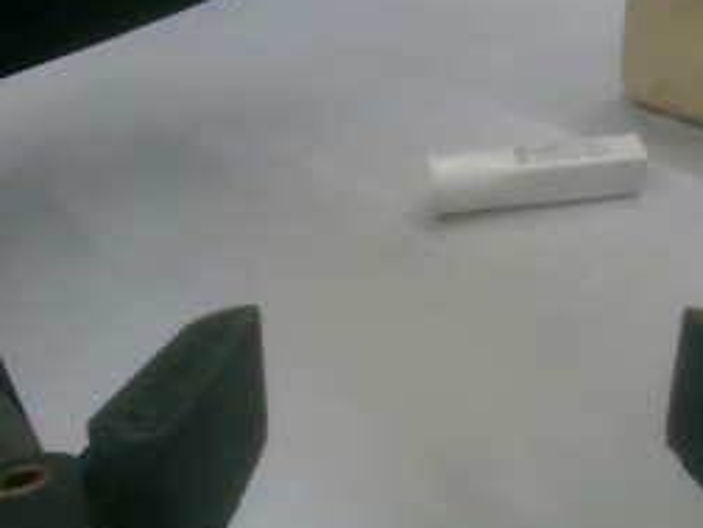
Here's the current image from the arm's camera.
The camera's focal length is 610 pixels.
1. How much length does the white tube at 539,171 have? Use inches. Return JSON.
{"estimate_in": 3.4}
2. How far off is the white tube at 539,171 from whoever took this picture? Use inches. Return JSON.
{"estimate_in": 9.6}
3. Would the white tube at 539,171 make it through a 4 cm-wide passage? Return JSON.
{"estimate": true}
